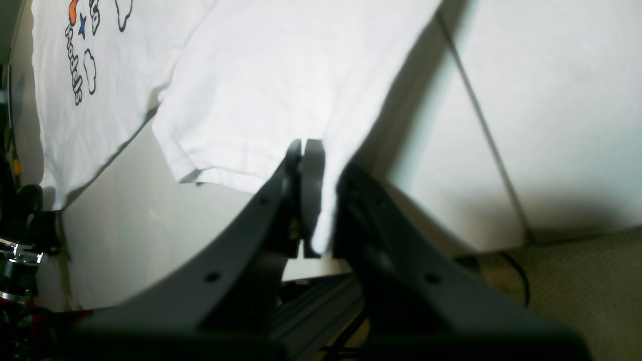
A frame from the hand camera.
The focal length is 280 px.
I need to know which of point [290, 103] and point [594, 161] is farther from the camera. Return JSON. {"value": "point [290, 103]"}
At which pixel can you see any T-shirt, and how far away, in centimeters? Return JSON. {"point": [250, 75], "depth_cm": 15}
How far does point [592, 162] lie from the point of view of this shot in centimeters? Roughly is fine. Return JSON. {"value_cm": 8}
